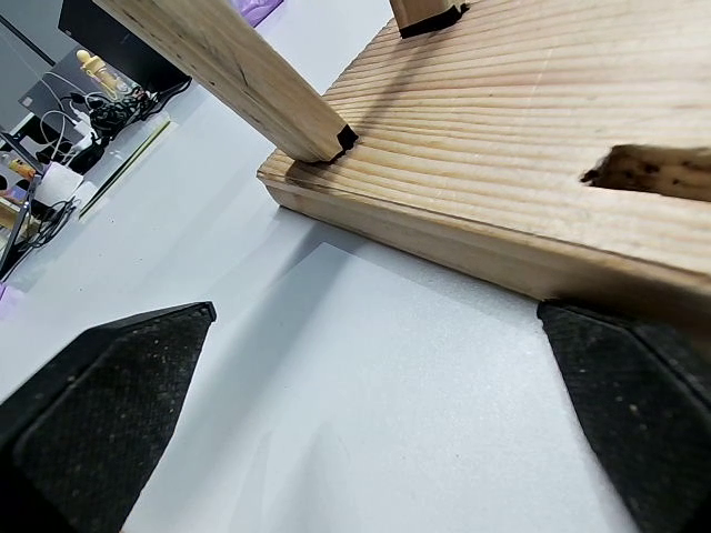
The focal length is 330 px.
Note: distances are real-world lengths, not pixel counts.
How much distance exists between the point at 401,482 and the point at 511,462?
30mm

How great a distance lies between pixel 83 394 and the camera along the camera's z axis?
0.055 metres

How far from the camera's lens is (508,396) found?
9.1 cm

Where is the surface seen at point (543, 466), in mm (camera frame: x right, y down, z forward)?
(42, 42, 78)

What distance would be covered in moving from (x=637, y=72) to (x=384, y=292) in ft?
0.330

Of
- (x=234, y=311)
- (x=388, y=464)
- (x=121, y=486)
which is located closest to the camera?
(x=121, y=486)

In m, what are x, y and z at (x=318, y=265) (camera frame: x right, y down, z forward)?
(-0.023, -0.011, 0.167)

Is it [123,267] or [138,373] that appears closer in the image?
[138,373]

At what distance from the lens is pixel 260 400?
5.39 inches

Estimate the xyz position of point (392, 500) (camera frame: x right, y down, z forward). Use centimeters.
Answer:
(0.8, 5.8, 9.2)

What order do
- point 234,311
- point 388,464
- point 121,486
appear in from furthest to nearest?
point 234,311
point 388,464
point 121,486

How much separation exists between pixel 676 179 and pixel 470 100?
7.7 centimetres

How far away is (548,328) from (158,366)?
0.097 metres

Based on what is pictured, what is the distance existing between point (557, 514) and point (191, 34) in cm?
17.9

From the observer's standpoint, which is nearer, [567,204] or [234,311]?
[567,204]

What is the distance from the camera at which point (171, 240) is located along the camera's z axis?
0.290m

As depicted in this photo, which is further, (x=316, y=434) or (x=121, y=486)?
(x=316, y=434)

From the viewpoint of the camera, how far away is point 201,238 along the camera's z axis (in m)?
0.261

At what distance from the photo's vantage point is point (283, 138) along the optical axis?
162 mm

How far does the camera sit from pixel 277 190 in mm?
202

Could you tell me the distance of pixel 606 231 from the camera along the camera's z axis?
0.239 ft

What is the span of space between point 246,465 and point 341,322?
0.206 feet

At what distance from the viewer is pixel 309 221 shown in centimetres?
19.4
